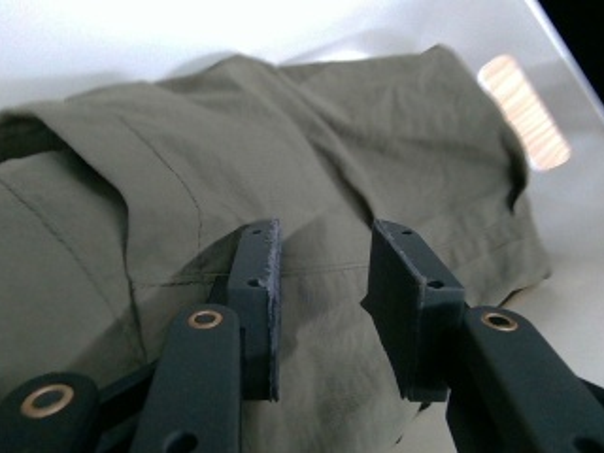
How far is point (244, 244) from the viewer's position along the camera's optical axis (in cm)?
8.8

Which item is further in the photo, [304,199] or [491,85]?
[491,85]

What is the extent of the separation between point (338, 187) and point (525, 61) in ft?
0.46

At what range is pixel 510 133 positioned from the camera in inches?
8.39

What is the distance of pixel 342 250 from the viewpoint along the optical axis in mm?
123

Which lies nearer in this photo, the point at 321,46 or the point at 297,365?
the point at 297,365

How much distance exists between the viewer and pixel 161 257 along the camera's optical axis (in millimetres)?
75

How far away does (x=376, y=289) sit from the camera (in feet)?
0.33

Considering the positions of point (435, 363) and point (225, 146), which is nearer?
point (435, 363)

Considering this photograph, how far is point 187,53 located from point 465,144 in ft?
0.46

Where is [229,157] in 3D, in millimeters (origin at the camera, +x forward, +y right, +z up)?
(100, -18, 17)

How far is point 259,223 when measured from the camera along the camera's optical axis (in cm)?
9.6

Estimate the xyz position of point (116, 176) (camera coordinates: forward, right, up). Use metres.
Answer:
(0.077, -0.036, 0.010)

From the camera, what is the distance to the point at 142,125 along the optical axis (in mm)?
93

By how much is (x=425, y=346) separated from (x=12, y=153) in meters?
0.10

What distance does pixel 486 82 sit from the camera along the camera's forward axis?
0.24 meters

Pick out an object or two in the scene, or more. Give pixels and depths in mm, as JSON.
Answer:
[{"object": "oval cut-out handle", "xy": [523, 112], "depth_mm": 232}]
